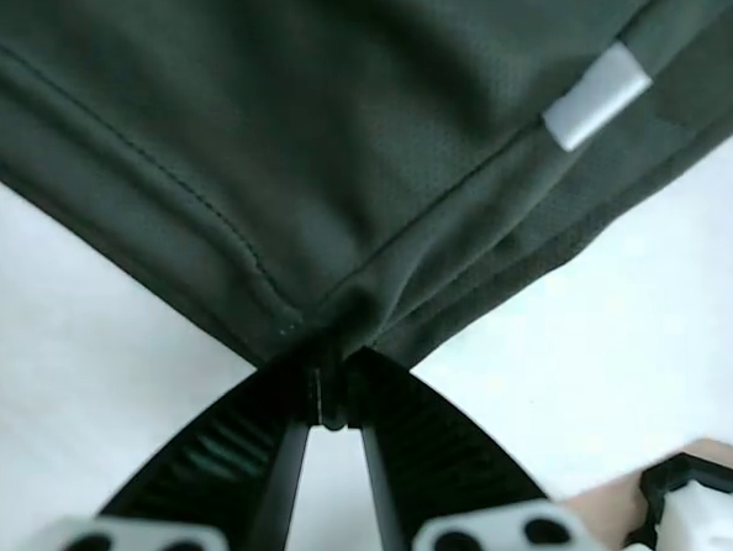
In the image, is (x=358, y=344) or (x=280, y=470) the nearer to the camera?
(x=280, y=470)

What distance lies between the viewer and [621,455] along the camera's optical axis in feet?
0.531

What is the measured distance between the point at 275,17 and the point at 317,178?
1.29 inches

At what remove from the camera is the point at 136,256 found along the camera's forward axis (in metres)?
0.125

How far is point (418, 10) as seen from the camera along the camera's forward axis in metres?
0.106

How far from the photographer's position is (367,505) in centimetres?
16.6

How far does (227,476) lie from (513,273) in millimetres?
79

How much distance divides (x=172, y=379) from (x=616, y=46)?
5.04 inches

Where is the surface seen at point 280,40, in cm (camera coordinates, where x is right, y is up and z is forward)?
(-1.7, 4.7, 11.2)

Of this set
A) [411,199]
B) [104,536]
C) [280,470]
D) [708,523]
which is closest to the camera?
[104,536]

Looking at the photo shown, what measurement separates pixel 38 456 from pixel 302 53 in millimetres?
128

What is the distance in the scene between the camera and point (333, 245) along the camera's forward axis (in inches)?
5.00

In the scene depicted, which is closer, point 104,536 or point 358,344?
point 104,536

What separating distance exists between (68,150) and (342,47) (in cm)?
6.1

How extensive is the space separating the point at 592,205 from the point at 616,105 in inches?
0.86

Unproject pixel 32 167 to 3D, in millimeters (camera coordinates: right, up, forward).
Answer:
(-70, 23, 117)

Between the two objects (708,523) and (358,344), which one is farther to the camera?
(708,523)

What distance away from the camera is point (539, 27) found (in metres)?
0.109

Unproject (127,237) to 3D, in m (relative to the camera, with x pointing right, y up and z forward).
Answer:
(-0.053, 0.008, 0.123)

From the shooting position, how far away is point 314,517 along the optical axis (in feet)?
0.549

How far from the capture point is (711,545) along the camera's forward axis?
15.5cm

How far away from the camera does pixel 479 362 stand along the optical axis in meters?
0.146

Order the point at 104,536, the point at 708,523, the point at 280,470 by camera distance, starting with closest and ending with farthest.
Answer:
the point at 104,536
the point at 280,470
the point at 708,523
